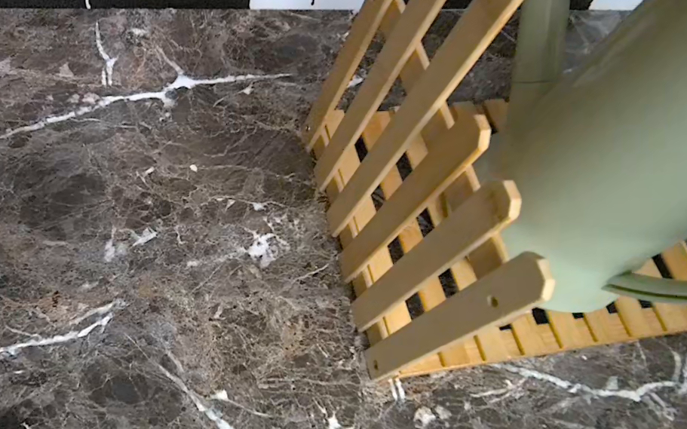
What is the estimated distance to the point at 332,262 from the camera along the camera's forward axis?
41.3 centimetres

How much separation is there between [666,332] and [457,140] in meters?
0.281

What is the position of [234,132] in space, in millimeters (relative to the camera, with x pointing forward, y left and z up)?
(437, 96, 67)

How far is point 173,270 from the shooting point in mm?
359

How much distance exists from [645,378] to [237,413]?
318 mm

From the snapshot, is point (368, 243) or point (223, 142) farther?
point (223, 142)

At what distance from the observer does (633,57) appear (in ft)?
1.064

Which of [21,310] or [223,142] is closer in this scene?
[21,310]

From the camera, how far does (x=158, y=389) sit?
1.037ft

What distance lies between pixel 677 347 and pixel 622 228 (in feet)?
0.614

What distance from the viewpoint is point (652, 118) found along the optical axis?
319 millimetres

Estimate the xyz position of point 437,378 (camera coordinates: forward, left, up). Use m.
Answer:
(0.401, -0.063, -0.112)

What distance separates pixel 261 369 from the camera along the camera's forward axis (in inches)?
13.83

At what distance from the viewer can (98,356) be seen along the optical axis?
0.310 metres

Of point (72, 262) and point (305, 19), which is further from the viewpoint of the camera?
point (305, 19)

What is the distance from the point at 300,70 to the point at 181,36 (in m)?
0.116

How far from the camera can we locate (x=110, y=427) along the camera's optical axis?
293mm

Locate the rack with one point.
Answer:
(438, 210)
